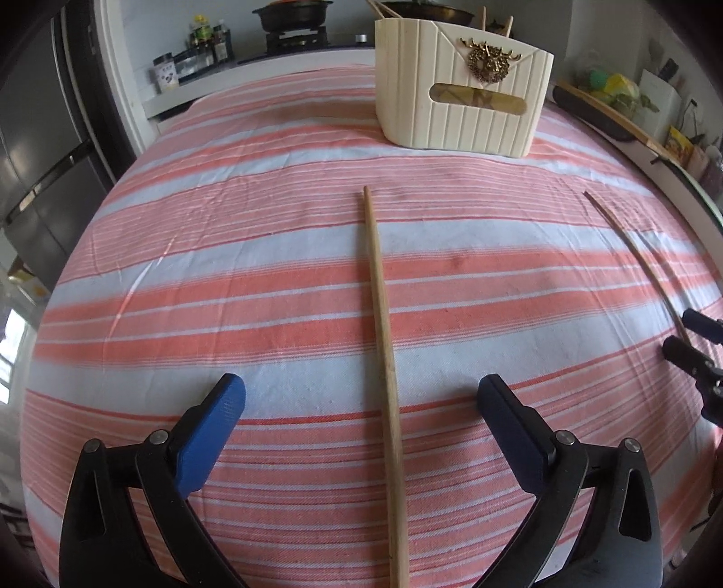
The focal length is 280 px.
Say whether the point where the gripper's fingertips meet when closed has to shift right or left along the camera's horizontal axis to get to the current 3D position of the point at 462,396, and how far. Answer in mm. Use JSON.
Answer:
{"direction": "right", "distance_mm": 44}

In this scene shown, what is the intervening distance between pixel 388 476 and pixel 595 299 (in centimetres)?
16.1

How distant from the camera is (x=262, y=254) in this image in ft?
0.504

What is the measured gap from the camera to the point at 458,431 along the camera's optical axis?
0.099 m

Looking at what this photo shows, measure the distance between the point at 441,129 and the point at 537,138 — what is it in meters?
0.179

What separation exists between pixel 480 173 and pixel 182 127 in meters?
0.443

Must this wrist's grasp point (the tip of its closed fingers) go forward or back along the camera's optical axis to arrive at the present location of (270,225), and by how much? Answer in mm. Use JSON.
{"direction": "forward", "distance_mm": 38}

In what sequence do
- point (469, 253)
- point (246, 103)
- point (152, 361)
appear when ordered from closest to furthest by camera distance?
point (152, 361), point (469, 253), point (246, 103)

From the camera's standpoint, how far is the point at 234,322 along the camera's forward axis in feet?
0.423

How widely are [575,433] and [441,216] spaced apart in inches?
5.85

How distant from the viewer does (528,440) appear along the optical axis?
6.4 cm

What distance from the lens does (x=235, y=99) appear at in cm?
38.2

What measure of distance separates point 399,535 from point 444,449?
3.9 cm

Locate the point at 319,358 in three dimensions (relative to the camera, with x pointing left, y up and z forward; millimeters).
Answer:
(17, -25, 119)

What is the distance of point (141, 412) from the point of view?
0.099 meters

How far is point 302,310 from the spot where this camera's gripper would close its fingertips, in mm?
40

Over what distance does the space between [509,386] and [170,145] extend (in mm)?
451

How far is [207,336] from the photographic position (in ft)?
0.408

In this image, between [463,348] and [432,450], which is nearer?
[432,450]

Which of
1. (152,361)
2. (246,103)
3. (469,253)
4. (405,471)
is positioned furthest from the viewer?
(246,103)

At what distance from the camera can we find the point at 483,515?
0.251 ft

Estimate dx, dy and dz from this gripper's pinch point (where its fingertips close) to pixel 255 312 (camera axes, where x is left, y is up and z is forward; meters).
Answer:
(0.051, 0.028, 0.001)

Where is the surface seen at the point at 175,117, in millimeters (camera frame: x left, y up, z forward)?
(470, 465, 482)

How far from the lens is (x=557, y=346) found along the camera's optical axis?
116mm

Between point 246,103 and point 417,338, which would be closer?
point 417,338

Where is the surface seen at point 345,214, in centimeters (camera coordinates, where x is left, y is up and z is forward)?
(0.9, 5.4, 17.1)

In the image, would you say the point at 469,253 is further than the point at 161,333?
Yes
